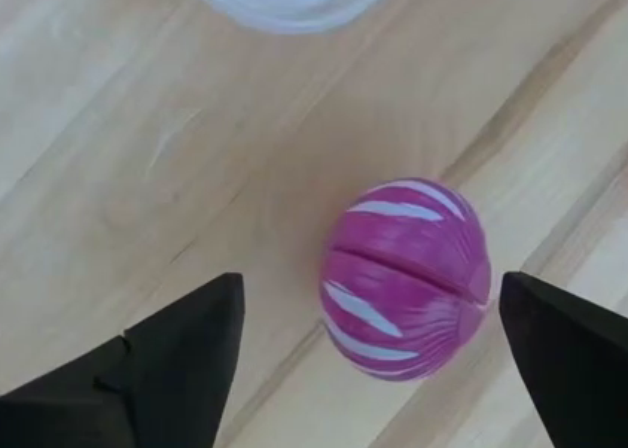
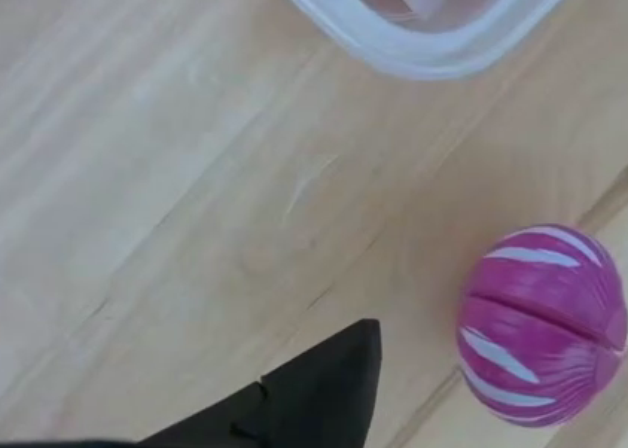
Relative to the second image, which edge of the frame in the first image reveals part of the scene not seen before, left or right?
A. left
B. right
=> B. right
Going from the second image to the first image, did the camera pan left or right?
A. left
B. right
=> B. right
